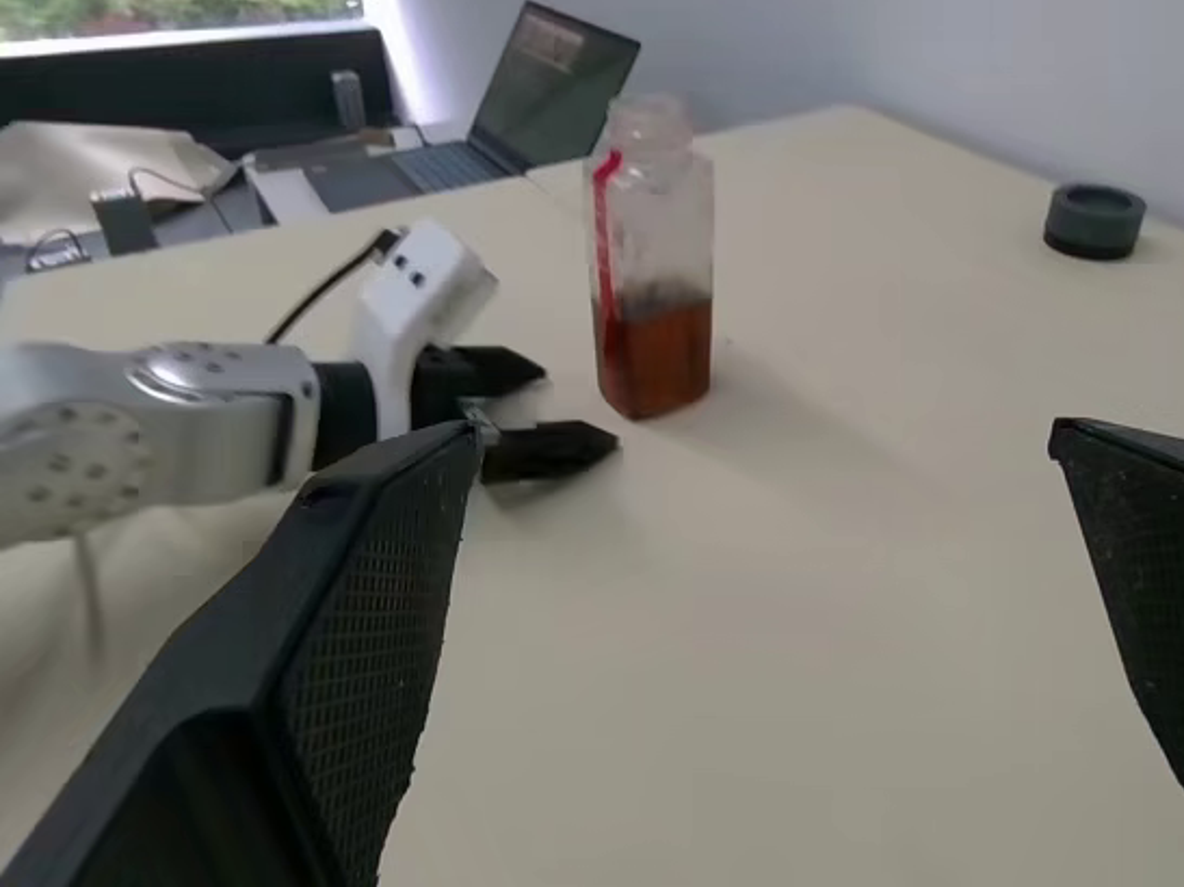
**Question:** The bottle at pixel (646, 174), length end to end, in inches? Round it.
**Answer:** 6 inches

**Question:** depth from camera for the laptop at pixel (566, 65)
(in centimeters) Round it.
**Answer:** 100 centimeters

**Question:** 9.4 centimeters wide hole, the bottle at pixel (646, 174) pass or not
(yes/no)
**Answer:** Yes

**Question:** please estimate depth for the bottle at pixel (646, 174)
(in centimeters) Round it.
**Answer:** 37 centimeters

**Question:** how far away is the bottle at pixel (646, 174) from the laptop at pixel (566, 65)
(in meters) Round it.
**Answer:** 0.69 meters

